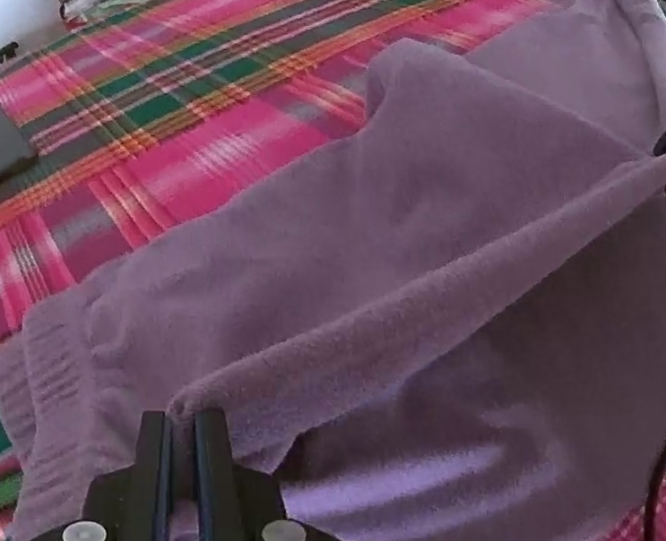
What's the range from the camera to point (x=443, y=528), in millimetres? 163 millimetres
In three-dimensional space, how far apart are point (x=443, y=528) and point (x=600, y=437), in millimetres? 66 millimetres
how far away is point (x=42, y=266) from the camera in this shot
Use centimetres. 28.0 centimetres
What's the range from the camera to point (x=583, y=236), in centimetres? 14.2 centimetres
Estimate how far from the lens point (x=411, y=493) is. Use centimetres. 17.0 centimetres
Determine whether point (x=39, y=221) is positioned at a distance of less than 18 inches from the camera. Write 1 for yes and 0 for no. 1
